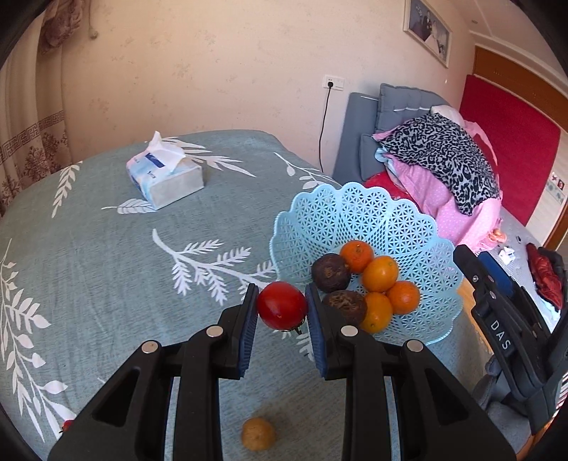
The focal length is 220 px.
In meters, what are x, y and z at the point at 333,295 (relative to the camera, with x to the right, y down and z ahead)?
(0.044, 0.051, 0.174)

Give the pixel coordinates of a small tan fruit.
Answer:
(258, 433)

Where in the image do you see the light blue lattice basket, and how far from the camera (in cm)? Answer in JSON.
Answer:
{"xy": [341, 213], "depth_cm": 27.7}

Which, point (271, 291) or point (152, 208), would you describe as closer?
point (271, 291)

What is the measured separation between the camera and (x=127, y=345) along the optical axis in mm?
145

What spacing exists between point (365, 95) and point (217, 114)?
101.3cm

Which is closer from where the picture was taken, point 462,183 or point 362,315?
point 362,315

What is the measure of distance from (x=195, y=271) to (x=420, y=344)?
213 millimetres

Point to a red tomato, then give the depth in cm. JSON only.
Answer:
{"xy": [281, 305], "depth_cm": 10.9}

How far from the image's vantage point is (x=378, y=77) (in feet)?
4.076

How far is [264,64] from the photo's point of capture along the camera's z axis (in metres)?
0.900

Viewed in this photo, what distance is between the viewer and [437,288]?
19.7cm

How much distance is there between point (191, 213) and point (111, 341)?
0.197 meters

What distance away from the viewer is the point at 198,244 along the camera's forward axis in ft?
0.814

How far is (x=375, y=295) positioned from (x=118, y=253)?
291 mm

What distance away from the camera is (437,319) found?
16.3 cm

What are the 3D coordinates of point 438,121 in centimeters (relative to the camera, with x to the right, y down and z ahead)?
(113.4, -82.0, 112.1)

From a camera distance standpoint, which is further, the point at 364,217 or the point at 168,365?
the point at 364,217

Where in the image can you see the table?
(89,266)

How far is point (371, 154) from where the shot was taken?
1.313 metres

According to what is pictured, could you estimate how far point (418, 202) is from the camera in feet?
3.638

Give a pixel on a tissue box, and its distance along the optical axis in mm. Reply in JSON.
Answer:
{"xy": [165, 177], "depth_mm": 268}
